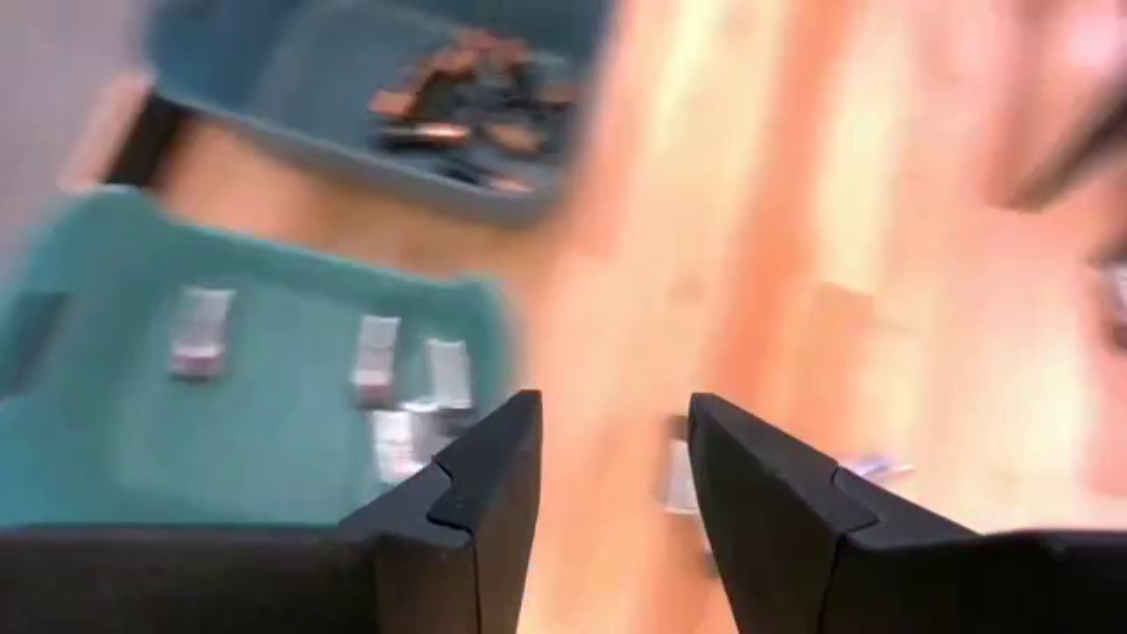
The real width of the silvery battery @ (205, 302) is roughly 1.0 in.
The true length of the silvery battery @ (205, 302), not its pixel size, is 1.8 in.
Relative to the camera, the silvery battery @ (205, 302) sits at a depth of 11.7 in.
